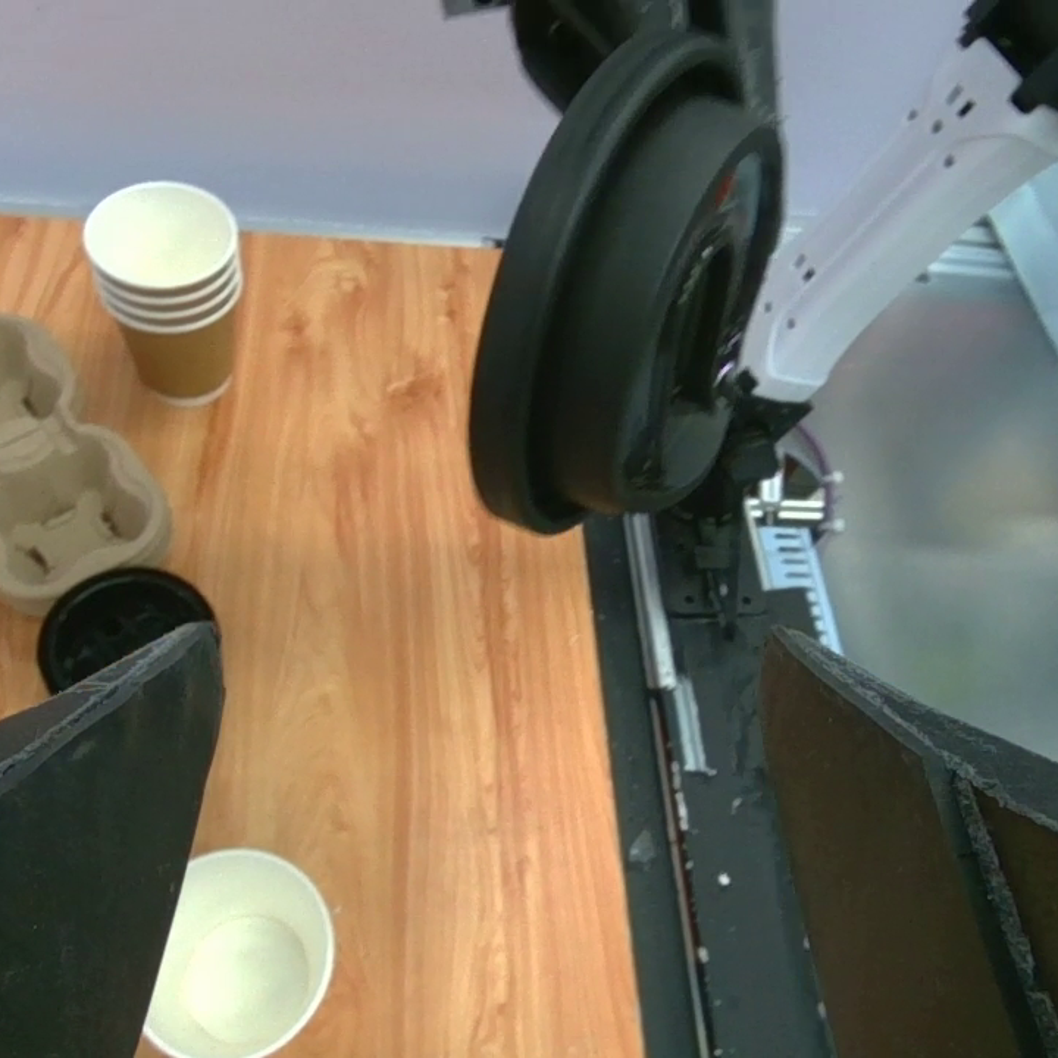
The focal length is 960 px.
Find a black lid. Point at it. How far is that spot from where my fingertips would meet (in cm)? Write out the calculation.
Where the fingertips would meet: at (489, 660), depth ≈ 14.9 cm
Black lid: at (124, 607), depth ≈ 51.5 cm
Forward = object depth - fingertip depth = 51.5 - 14.9 = 36.6 cm
Right of the fingertips ≈ -19.9 cm
Down from the fingertips ≈ 1.9 cm
Total distance = √(forward² + right² + down²) = √(36.6² + (-19.9)² + 1.9²) = 41.7 cm
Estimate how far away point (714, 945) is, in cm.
52.8
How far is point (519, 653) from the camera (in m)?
0.61
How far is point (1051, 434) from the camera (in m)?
0.78
